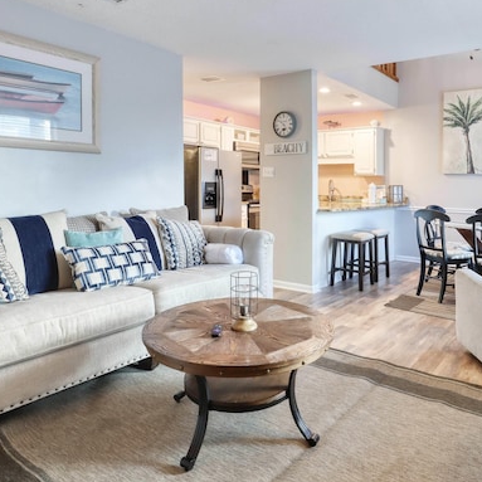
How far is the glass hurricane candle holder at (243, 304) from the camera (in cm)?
206.1
